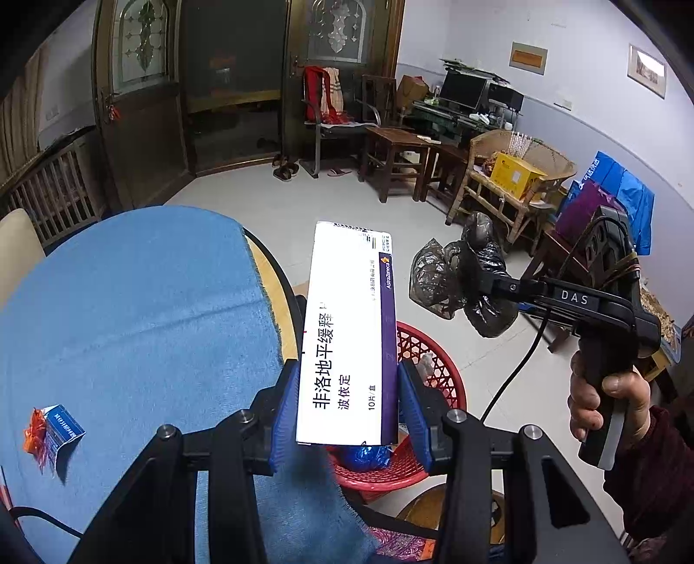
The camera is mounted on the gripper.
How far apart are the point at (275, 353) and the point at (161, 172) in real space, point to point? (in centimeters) Best guess: 211.7 centimeters.
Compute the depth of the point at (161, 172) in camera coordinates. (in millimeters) Estimated at 1525 millimeters.
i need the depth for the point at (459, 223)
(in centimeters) Close to 171.8 centimeters.
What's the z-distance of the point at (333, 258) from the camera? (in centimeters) The camera is 13.5 centimeters from the point at (333, 258).
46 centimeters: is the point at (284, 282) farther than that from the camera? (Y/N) N
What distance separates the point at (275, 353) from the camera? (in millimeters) Estimated at 275 millimeters.
